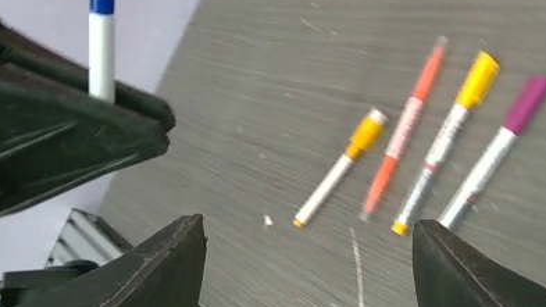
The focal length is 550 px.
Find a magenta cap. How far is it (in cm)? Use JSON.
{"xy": [539, 85], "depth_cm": 34.8}
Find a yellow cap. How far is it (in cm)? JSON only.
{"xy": [484, 71], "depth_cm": 38.0}
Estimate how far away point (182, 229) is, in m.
0.133
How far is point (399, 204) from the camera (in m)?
0.399
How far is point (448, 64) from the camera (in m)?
0.415
